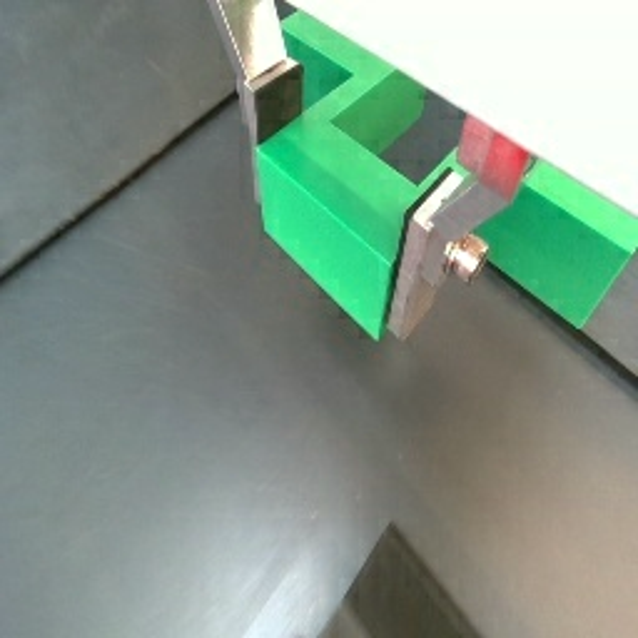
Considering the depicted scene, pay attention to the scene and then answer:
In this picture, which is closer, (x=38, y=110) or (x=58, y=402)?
(x=58, y=402)

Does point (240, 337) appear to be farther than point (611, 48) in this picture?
Yes

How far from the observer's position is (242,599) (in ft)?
0.62

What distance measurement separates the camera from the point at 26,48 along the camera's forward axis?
26.6 cm

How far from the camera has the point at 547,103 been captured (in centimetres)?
6.1

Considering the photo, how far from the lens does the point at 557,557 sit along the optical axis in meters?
0.19

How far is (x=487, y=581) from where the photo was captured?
0.608 ft

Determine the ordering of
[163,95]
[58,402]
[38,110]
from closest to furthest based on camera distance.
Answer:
[58,402] → [38,110] → [163,95]

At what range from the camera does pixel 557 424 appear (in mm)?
214

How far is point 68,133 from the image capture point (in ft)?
0.93

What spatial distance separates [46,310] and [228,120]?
0.18 m

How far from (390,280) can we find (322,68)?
0.11 meters

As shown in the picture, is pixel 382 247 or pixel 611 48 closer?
pixel 611 48

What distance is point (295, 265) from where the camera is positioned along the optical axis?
268 millimetres

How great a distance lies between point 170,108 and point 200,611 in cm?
27.5

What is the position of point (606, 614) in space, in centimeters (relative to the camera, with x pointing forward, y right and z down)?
(17.8, 13.5, 10.1)

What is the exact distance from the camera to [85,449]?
0.734 ft

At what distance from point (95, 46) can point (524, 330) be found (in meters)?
0.33

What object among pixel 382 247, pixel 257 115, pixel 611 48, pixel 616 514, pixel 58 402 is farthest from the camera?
pixel 58 402

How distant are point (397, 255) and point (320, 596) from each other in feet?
0.44

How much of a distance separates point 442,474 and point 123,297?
22.0 cm

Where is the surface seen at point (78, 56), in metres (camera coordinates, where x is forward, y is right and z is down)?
(0.281, -0.169, -0.145)

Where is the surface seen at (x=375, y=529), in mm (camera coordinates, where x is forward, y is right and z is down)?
(198, 32, 79)
